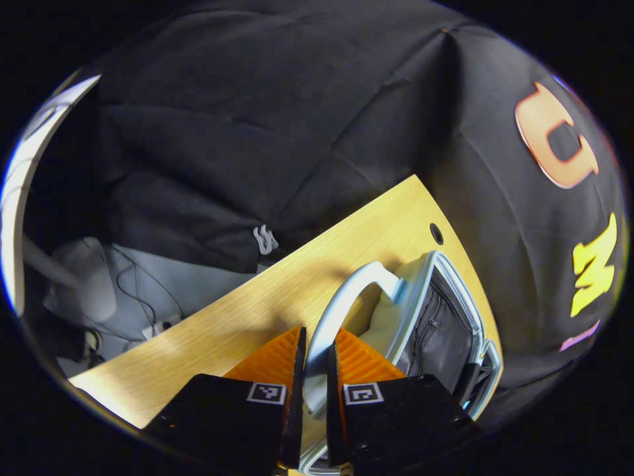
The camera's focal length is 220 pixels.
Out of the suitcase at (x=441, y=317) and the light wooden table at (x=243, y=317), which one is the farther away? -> the suitcase
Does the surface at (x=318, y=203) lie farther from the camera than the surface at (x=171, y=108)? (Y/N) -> Y
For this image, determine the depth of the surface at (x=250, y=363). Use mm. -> approx. 82 millimetres
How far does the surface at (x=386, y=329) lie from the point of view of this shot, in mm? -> approx. 141 millimetres
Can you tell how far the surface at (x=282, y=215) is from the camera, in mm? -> approx. 744 millimetres
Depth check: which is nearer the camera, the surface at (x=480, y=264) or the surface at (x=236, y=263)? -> the surface at (x=480, y=264)
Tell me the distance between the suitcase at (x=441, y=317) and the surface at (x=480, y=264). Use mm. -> approx. 413 millimetres
